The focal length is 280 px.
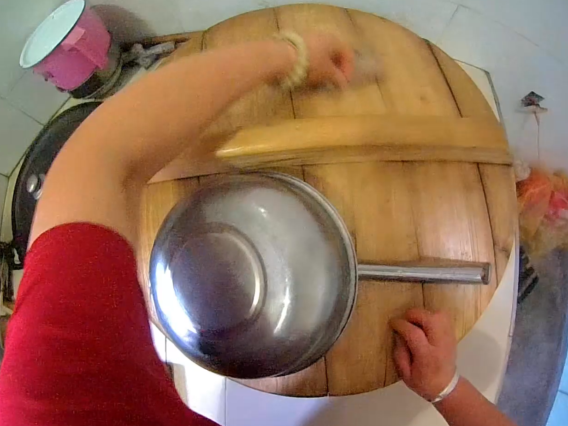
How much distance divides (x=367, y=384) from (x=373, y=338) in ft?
0.213

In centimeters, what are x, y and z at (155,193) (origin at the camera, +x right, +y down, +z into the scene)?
(-16.6, -2.8, 34.1)

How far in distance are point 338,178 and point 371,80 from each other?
0.162 m

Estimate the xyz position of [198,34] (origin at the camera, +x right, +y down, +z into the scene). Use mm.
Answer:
(-145, -314, 404)

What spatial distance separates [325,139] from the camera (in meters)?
0.295

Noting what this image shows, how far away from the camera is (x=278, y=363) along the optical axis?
22.3cm

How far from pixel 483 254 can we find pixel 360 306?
19.8 centimetres

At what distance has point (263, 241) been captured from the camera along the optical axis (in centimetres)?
21.4

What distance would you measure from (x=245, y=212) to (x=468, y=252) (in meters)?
0.302

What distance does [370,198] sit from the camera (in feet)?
1.103

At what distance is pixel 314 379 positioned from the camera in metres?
0.299

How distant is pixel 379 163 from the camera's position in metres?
0.342

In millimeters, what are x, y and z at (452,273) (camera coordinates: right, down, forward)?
(199, 67, 285)

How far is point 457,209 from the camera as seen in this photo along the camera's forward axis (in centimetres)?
33.2

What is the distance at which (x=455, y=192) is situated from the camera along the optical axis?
1.101 ft

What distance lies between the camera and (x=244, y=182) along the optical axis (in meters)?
0.287

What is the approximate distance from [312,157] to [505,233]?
306mm

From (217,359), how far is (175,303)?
0.062 metres
